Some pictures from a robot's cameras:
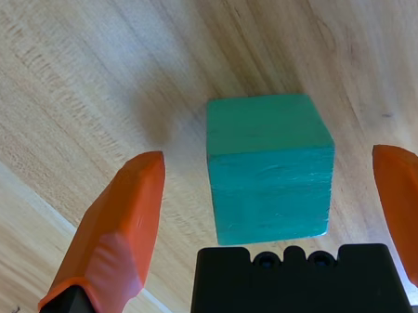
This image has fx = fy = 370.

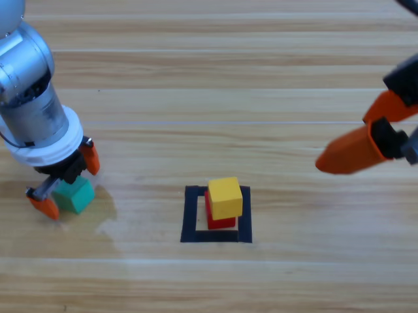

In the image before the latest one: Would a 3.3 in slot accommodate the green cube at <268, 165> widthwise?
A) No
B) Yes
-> B) Yes
